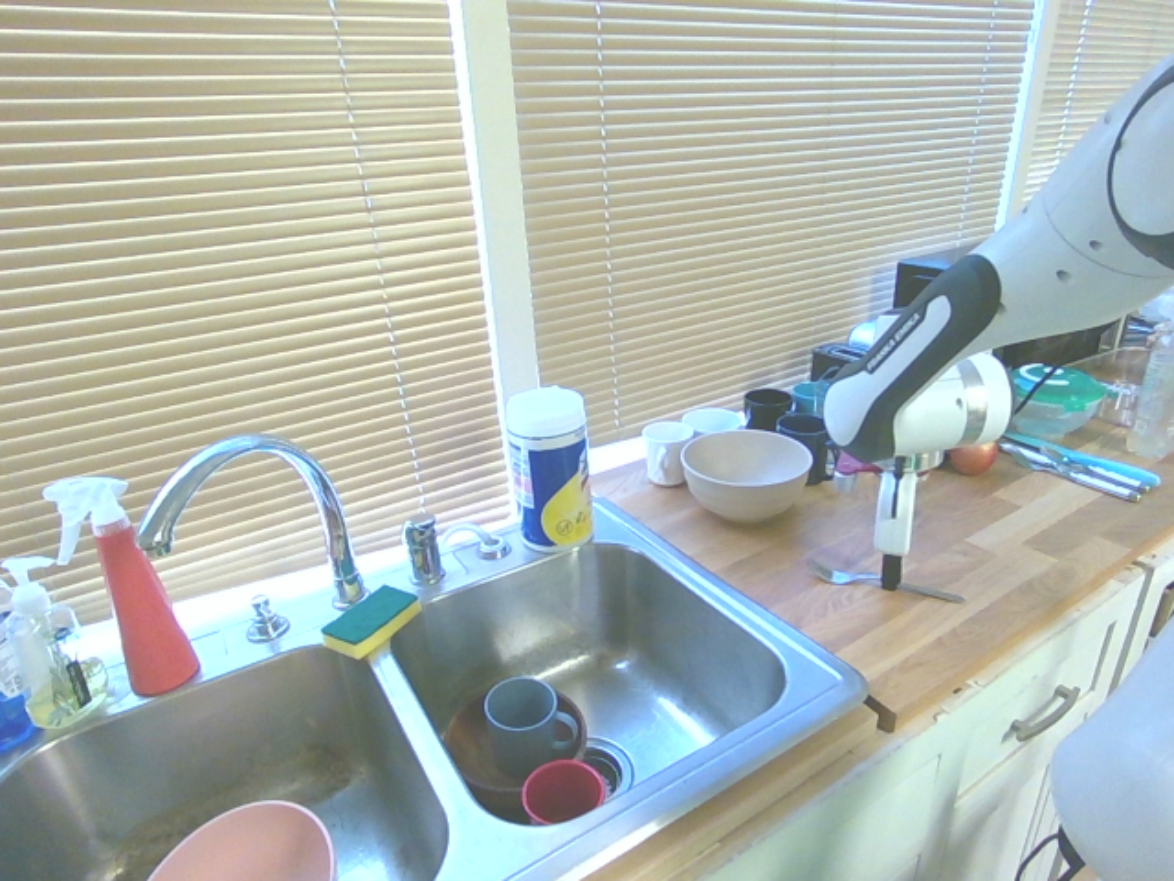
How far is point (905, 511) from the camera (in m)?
0.761
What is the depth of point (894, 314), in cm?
75.7
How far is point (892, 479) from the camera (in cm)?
76.0
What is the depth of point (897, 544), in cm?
77.2
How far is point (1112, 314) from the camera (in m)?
0.507
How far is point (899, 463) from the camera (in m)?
0.789
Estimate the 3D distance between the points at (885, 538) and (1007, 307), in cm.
32.6
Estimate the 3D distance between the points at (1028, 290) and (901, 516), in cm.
31.6
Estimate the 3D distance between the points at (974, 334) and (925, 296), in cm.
5.2
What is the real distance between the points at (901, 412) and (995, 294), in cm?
14.7
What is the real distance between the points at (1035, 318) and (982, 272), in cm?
4.9
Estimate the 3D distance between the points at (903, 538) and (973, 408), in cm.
16.7
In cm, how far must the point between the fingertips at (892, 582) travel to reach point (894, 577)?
2.2
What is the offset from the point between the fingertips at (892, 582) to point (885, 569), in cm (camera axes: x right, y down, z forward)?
-1.7, -2.0, -1.9
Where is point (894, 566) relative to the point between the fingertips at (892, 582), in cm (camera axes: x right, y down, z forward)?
-0.9, -2.5, -2.8
